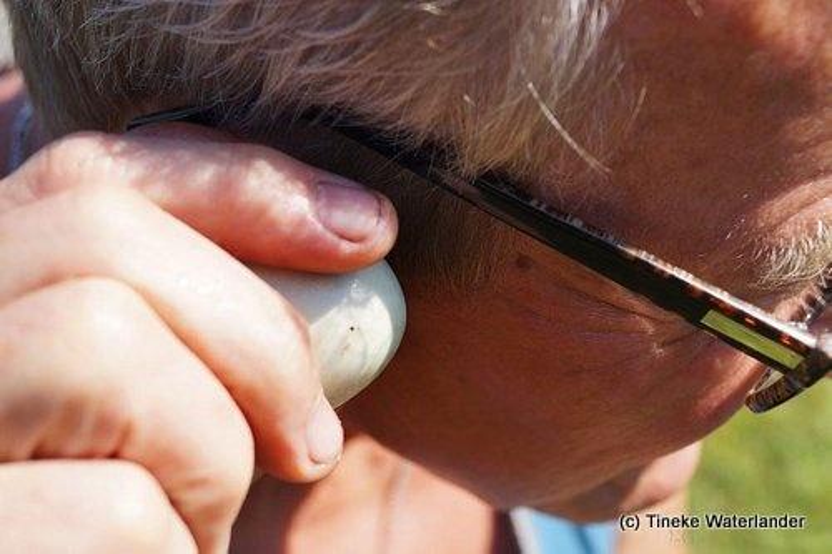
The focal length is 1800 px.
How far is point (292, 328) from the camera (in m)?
0.344
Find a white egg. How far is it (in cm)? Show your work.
Pixel: (346, 321)
Edges: (312, 273), (378, 373)
Size in pixels = √((378 - 312)² + (373 - 273)²) = 120 px
Actual size ≈ 2.4 cm
Distance = focal length · actual size / size in pixels = 1800 · 2.4 / 120 = 36.0 cm
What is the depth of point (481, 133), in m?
0.350
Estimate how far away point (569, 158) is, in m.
0.356
